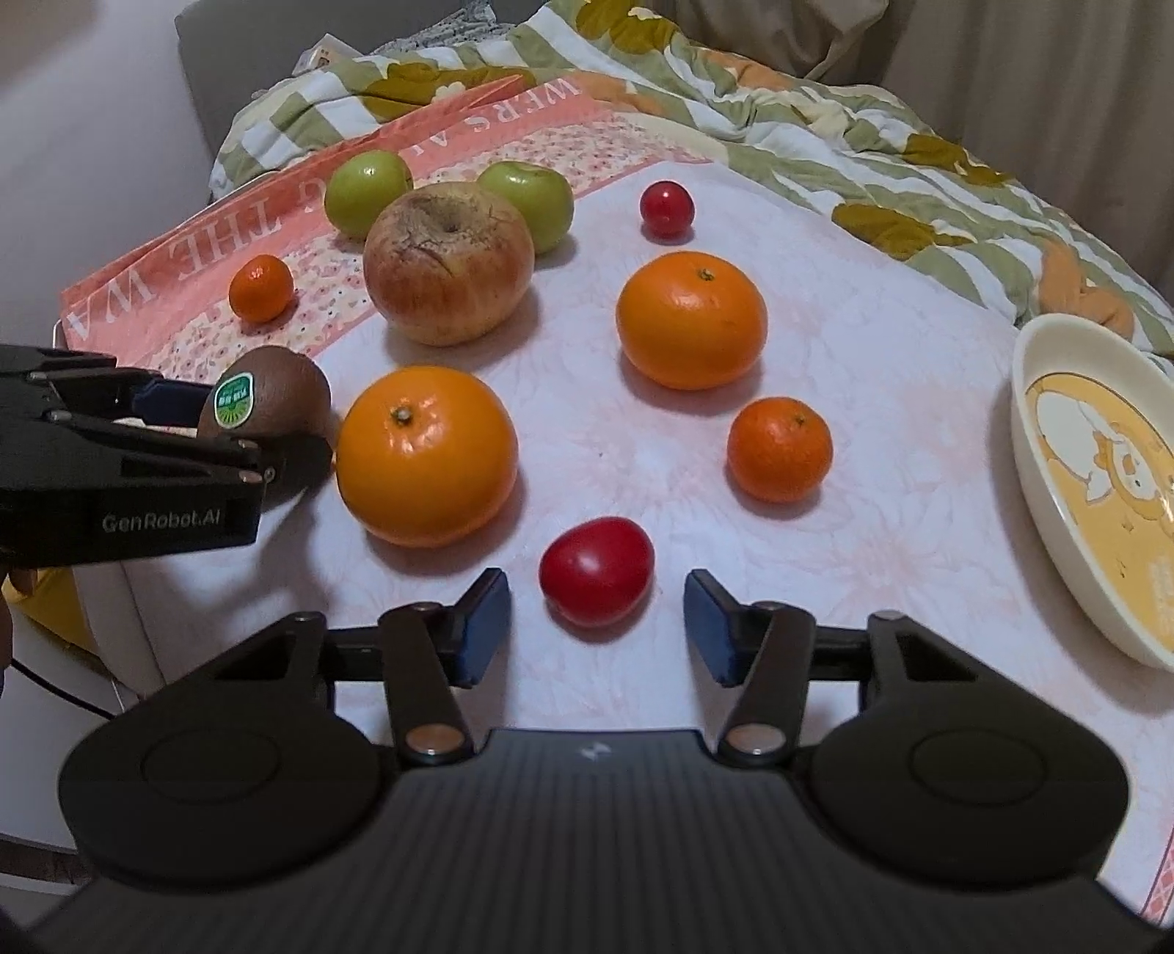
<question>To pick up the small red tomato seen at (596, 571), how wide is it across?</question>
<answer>3.4 cm</answer>
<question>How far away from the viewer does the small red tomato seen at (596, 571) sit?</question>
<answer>14.8 cm</answer>
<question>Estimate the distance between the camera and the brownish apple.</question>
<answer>19.0 cm</answer>
